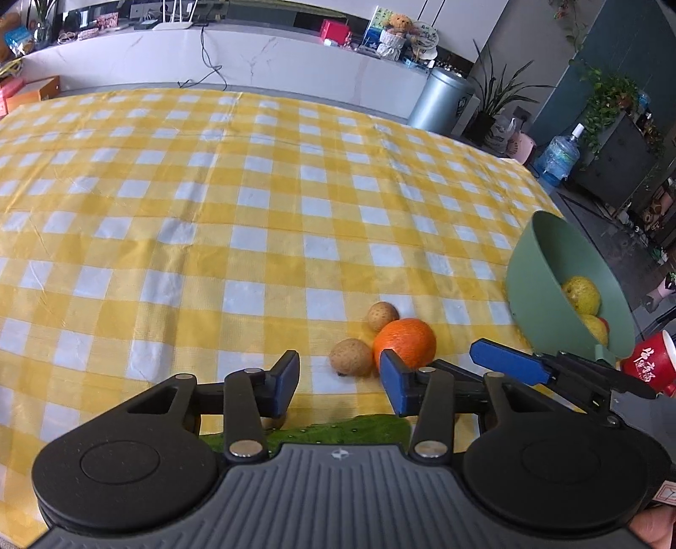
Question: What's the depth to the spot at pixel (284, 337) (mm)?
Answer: About 216 mm.

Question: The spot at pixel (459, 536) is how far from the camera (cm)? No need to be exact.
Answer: About 4 cm.

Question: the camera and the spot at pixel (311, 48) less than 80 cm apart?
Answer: No.

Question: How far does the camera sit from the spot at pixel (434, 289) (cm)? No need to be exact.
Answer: About 29 cm.

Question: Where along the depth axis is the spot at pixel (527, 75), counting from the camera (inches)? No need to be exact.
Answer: About 63 in.

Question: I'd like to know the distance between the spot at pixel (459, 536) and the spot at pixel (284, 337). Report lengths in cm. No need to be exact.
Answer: About 19 cm.

